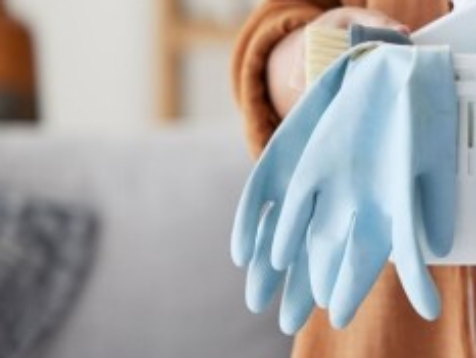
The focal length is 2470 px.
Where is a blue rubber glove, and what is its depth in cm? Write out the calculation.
Pixel: (268, 201)
Endpoints: (256, 311), (354, 25)
Size in pixels = sqrt((354 - 256)**2 + (311 - 25)**2) = 302 px
True size ~ 22.1 cm
Distance = focal length * true size / size in pixels = 2470 * 22.1 / 302 = 180.8 cm
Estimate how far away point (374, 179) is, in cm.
175.9
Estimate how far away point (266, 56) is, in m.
2.025
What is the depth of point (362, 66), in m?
1.752
